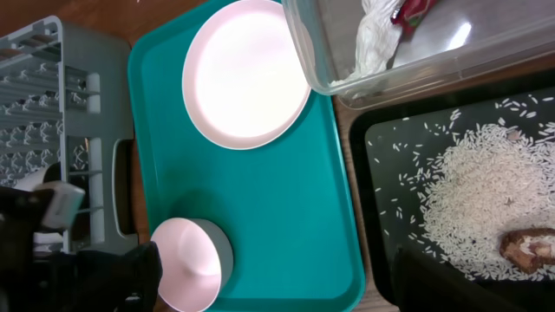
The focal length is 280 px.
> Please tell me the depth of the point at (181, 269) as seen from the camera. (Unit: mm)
384 mm.
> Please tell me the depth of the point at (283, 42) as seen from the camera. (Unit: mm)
342 mm.
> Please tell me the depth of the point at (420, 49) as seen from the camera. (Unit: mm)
279 mm.
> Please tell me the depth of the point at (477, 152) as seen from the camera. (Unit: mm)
262 mm.
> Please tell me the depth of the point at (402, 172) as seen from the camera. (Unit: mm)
290 mm.
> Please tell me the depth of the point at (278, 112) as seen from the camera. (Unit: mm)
344 mm.
